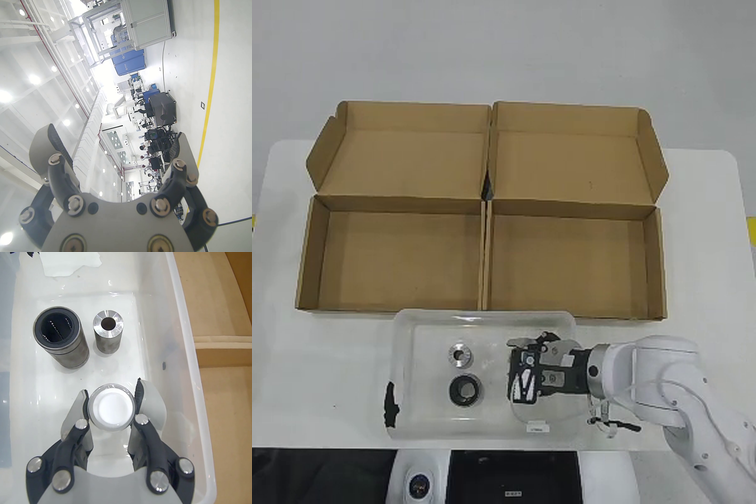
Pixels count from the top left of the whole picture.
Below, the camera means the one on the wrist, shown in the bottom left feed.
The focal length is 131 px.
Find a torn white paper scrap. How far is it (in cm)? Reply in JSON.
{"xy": [70, 262], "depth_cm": 16.4}
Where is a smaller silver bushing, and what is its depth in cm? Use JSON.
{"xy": [107, 332], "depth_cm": 15.9}
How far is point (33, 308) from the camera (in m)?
0.210
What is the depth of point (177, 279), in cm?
11.9
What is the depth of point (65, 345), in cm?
13.5
